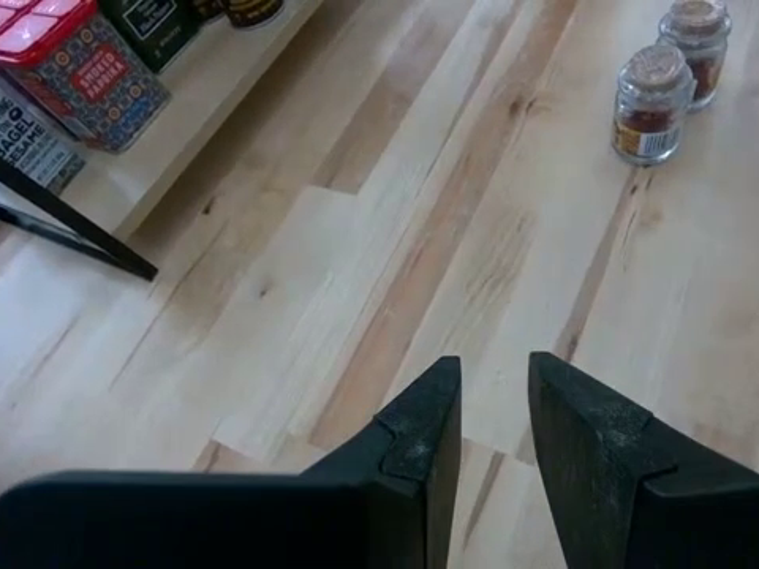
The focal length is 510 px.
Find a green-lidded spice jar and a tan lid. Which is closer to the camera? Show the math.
Green-lidded spice jar: pixel (144, 22), depth ~ 38.8 cm
Tan lid: pixel (653, 68), depth ~ 27.7 cm
Comparison: 27.7 < 38.8
Answer: tan lid
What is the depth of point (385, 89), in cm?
41.2
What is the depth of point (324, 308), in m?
0.32
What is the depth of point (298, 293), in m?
0.33
